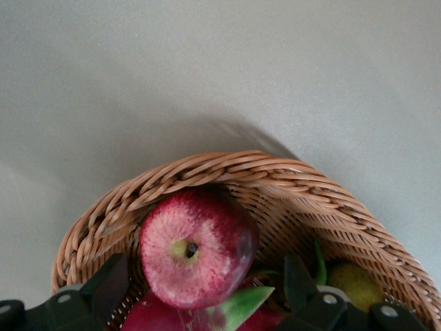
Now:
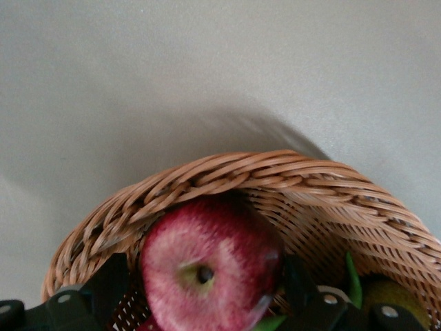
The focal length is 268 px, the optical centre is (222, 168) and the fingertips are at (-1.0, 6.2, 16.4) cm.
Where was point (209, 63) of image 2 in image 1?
[193, 78]
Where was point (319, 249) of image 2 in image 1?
[291, 237]
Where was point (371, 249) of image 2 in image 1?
[333, 235]
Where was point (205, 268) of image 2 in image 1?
[191, 243]
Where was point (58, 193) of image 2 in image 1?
[61, 190]
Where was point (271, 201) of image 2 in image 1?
[248, 195]
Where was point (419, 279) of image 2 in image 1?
[372, 259]
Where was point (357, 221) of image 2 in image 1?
[317, 210]
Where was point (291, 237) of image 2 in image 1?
[266, 227]
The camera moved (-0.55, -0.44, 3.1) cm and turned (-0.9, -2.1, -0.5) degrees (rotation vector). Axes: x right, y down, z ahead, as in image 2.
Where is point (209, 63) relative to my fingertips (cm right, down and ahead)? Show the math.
In image 1: (193, 78)
Lens distortion: small
Without the rotation = (193, 78) rotated by (0.9, 2.1, 0.5) degrees = (204, 73)
Disparity in y = 73 - 63 = 10 px
Pixels from centre = 73 - 168 = -95 px
Depth = (focal length * move down - pixels from centre * move ahead) / disparity = (268 * (-0.44) - (-95) * 3.1) / 10 = (-117.92 - (-294.5)) / 10 = 176.58 / 10 = 17.7 cm
Right of the camera = (x - centre x) * depth / focal length = (209 - 222) * 17.7 / 268 = -0.9 cm
Down from the camera = (y - centre y) * depth / focal length = (63 - 168) * 17.7 / 268 = -6.9 cm
Offset = (right, down, depth) - fingertips = (-0.9, -6.9, 17.7) - (-1.0, 6.2, 16.4) = (0.1, -13.1, 1.3) cm
Would closing now pinch that exact spot? no
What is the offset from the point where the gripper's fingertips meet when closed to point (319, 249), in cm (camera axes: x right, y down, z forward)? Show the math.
In image 1: (291, 237)
Lens distortion: small
Without the rotation = (291, 237) rotated by (0.9, 2.1, 0.5) degrees = (301, 234)
Disparity in x = 301 - 319 = -18 px
Pixels from centre = 301 - 222 = 79 px
Depth = (focal length * move right - pixels from centre * move ahead) / disparity = (268 * (-0.55) - 79 * 3.1) / (-18) = (-147.4 - 244.9) / (-18) = -392.3 / (-18) = 21.8 cm
Right of the camera = (x - centre x) * depth / focal length = (319 - 222) * 21.8 / 268 = 7.9 cm
Down from the camera = (y - centre y) * depth / focal length = (249 - 168) * 21.8 / 268 = 6.6 cm
Offset = (right, down, depth) - fingertips = (7.9, 6.6, 21.8) - (-1.0, 6.2, 16.4) = (8.9, 0.4, 5.4) cm
Would closing now pinch that exact spot? no
